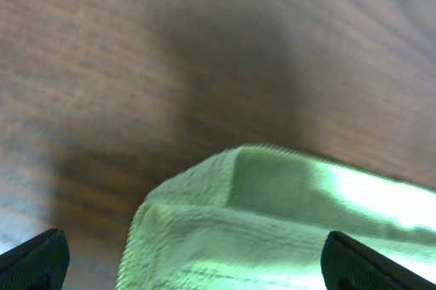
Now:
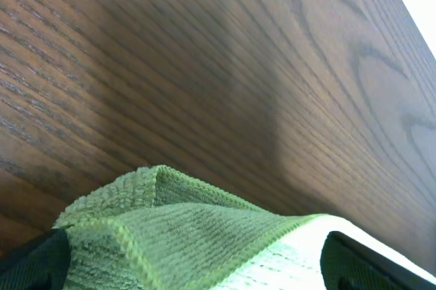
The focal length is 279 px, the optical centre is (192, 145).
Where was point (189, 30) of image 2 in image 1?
[214, 19]
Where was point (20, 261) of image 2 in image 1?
on the gripper
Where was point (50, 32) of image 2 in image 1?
[107, 53]
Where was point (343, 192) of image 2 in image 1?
[419, 135]
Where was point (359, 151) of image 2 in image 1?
[431, 88]
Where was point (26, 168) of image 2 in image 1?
[112, 157]
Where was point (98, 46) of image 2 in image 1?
[143, 54]
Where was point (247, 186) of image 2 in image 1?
[302, 144]
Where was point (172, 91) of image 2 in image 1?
[211, 75]
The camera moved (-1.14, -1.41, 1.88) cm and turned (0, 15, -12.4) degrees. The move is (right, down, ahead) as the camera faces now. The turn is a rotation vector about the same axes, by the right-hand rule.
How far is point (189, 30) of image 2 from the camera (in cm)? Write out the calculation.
Same point in image 1: (214, 19)
Lens distortion: small
Corrected for the turn = (214, 19) rotated by (0, -15, 12.4) degrees = (168, 19)
Parallax in x = 168 - 189 = -21 px
Pixels from centre = 168 - 192 = -24 px
Depth = (focal length * move right - pixels from centre * move ahead) / parallax = (279 * (-1.14) - (-24) * 1.88) / (-21) = (-318.06 - (-45.12)) / (-21) = -272.94 / (-21) = 13.0 cm
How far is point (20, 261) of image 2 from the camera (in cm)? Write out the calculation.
Same point in image 1: it moves with the camera, so can't triangulate
Estimated depth: about 7.0 cm
